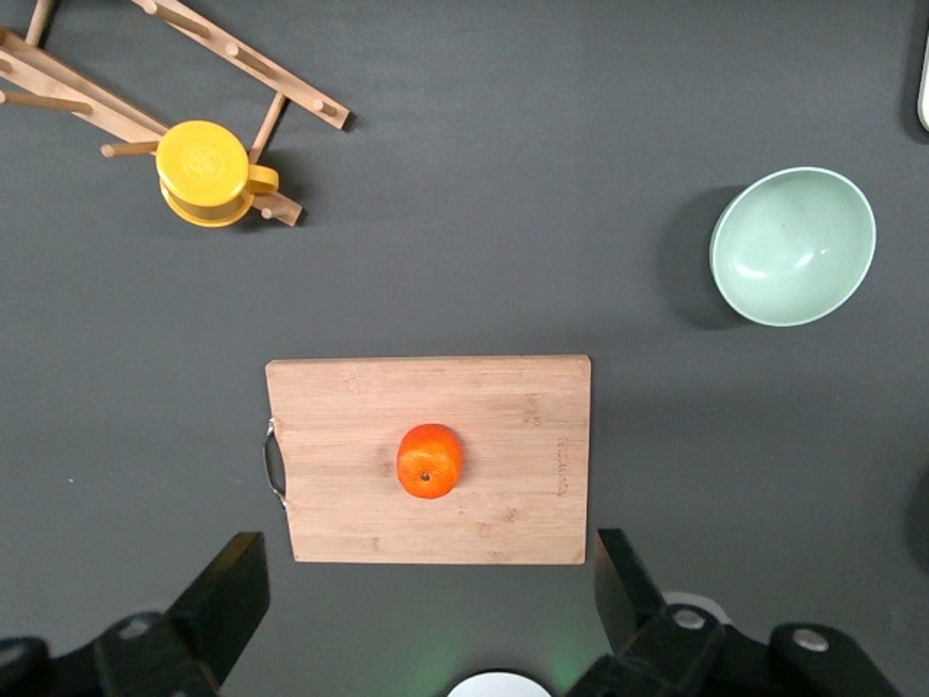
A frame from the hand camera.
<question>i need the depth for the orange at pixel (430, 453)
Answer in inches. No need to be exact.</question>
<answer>I'd say 21 in.</answer>
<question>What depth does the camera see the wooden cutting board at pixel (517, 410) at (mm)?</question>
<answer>The camera is 573 mm from the wooden cutting board at pixel (517, 410).</answer>
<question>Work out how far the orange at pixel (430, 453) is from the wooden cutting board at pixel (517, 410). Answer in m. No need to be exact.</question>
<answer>Looks like 0.10 m.</answer>
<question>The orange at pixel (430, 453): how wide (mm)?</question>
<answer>Roughly 63 mm.</answer>
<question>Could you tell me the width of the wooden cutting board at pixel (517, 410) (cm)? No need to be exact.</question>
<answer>Approximately 32 cm.</answer>
